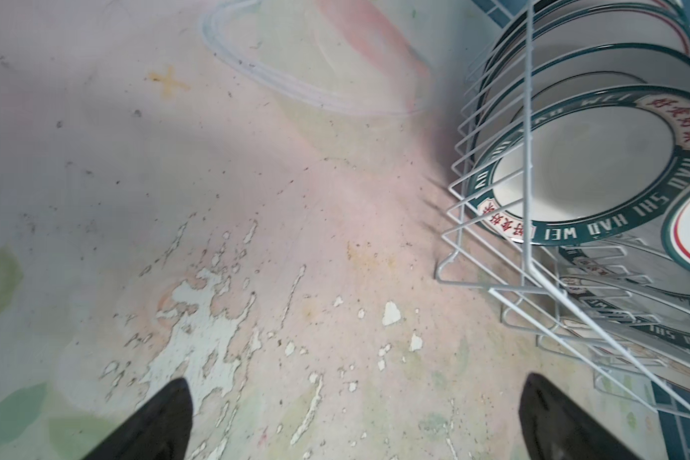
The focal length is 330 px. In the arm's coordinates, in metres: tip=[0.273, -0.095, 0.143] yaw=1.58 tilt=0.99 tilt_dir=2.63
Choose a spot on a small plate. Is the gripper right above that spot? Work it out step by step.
Small plate: at (683, 327)
Spot straight below the gripper: (207, 358)
Gap right in the image ≈ 0.438 m
Gap up in the image ≈ 0.014 m
Image right, in the arm's axes = (cos(yaw), sin(yaw)) = (cos(1.58), sin(1.58)) = (-0.009, 1.000)
Image up, in the arm's axes = (-sin(yaw), cos(yaw)) = (-1.000, -0.009)
Move = gap right × image right + gap up × image up = 0.438 × (-0.009, 1.000) + 0.014 × (-1.000, -0.009) = (-0.018, 0.438) m
New position = tip + move = (0.273, -0.095) + (-0.018, 0.438) = (0.255, 0.343) m
Length of the move = √((-0.018)² + 0.438²) = 0.438 m
Lined up (within 0.02 m)? 0.438 ≥ 0.02, so no
